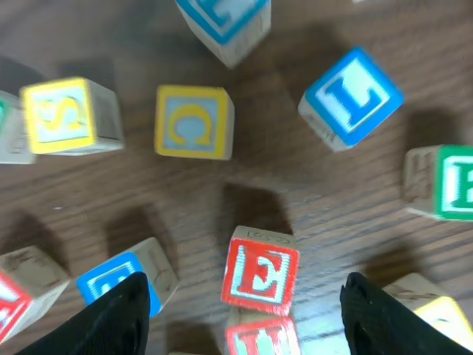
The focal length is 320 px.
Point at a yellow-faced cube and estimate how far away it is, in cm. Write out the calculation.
Pixel: (195, 107)
Endpoints: (192, 156), (197, 87)
Size in the image = sqrt((197 - 192)^2 + (156 - 87)^2) = 69 px
Real size ≈ 3.0 cm
Depth = focal length * real size / size in the image = 320 * 3.0 / 69 = 13.9 cm
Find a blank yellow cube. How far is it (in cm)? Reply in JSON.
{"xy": [421, 296], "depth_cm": 13.9}
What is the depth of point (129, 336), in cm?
8.6
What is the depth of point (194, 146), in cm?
13.6
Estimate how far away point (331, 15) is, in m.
0.160
